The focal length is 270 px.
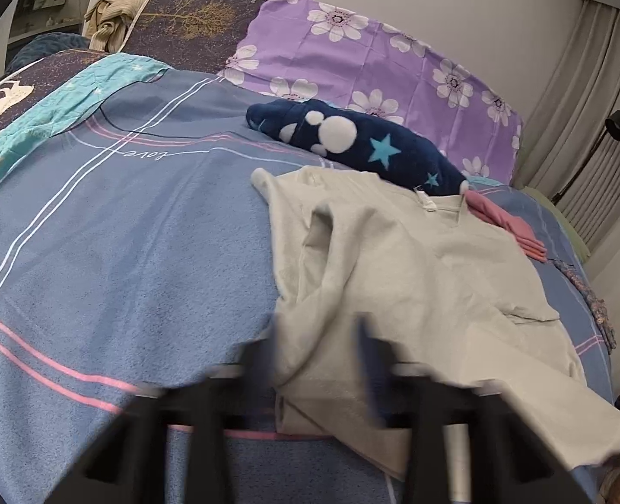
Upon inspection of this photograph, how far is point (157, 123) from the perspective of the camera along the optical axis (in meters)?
0.367

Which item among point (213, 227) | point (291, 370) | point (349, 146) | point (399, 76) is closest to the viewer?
point (291, 370)

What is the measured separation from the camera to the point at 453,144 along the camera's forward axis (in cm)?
101.2

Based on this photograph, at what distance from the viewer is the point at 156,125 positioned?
1.182ft

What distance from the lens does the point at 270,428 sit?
111 millimetres

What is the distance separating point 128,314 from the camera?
0.433ft

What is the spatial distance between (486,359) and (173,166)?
0.373 m

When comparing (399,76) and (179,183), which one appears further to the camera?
(399,76)

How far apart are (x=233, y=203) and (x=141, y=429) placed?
0.677 ft

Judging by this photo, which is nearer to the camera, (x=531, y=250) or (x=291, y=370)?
(x=291, y=370)

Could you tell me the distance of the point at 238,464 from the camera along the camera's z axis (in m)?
0.093

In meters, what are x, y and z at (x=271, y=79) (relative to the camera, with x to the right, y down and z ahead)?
(-0.141, -0.610, 0.795)

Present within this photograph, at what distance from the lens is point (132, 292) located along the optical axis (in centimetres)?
14.3

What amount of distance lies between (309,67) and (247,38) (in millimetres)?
274

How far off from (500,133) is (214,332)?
5.022 feet

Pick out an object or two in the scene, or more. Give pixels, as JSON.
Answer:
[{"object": "rumpled beige shirt", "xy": [417, 283]}]

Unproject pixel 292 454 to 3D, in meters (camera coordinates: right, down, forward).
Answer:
(-0.009, 0.100, 0.103)

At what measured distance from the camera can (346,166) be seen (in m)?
0.407
